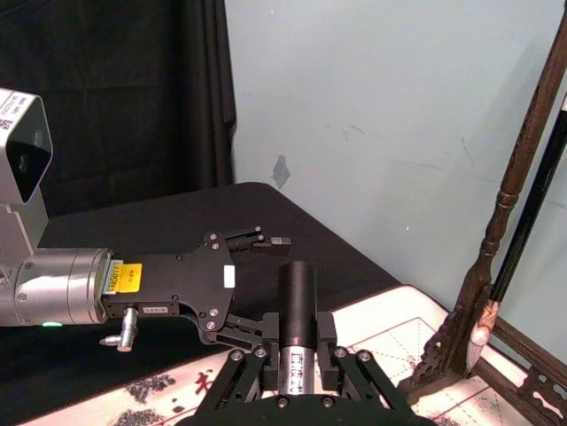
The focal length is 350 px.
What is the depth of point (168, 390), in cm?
32.9
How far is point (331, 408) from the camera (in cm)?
10.7
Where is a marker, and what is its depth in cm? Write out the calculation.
Position in the image: (297, 311)
Endpoints: (279, 327), (316, 327)
Span in the image = 316 − 279 = 37 px
Physical span ≈ 1.7 cm
Distance = focal length × physical span ÷ span in the image = 350 × 1.7 ÷ 37 = 16.1 cm
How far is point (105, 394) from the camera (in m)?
0.323
